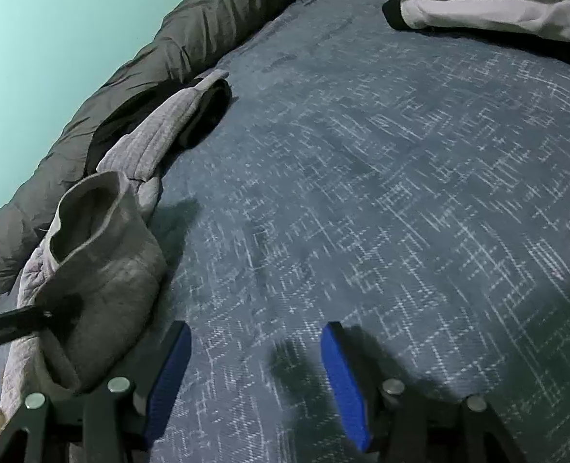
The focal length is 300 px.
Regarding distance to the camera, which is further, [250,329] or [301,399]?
[250,329]

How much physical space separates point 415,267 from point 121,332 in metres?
0.21

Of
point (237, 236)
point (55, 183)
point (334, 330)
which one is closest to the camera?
point (334, 330)

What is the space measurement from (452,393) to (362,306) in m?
0.06

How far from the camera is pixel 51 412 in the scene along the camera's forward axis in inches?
2.08

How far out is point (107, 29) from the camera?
2.360 feet

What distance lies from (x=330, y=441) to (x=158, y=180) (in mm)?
396

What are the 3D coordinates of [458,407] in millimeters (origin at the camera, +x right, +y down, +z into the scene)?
(54, 51, 67)

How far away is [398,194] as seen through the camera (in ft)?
0.51

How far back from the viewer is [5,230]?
28.26 inches

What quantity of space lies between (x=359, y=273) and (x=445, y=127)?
0.367 ft

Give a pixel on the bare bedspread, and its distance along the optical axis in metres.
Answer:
(401, 163), 0.168 metres

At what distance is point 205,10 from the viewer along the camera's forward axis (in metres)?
0.64

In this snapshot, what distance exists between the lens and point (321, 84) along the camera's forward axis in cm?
29.4

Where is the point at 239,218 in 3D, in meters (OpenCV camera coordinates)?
(-0.035, -0.010, 0.229)

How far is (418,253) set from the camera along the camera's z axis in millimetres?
130

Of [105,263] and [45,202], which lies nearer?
[105,263]

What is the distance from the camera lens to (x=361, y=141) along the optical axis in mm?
201
